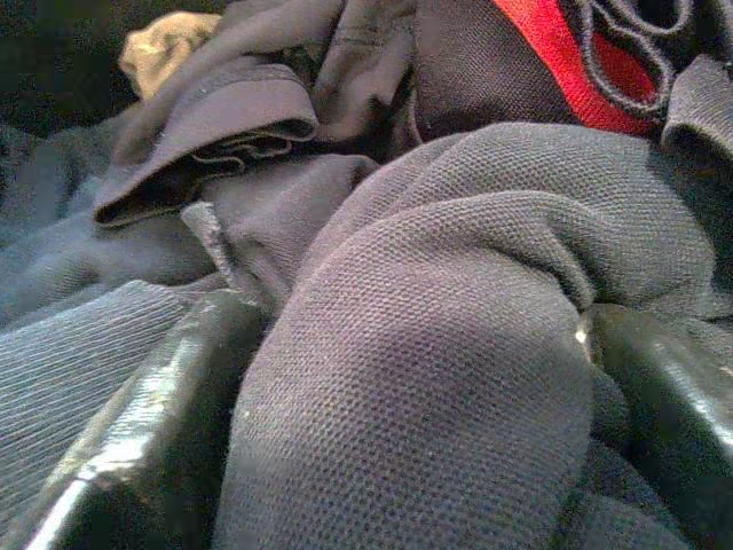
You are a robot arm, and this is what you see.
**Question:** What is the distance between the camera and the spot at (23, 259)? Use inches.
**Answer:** 5.2 inches

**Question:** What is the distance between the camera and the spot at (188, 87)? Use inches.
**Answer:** 5.2 inches

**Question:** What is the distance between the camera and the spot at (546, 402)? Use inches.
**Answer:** 2.5 inches

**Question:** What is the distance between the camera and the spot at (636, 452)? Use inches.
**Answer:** 3.0 inches

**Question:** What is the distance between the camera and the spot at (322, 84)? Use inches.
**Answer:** 5.7 inches

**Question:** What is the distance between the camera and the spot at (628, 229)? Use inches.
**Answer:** 3.5 inches

